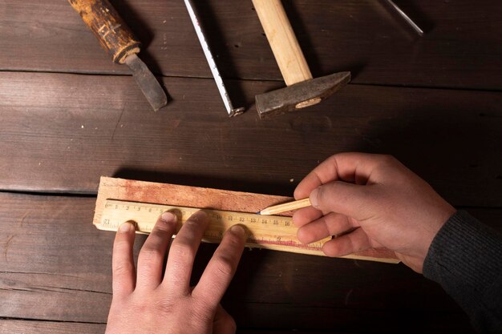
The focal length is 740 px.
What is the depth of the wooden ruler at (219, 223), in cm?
63.1
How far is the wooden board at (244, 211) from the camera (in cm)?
63.9
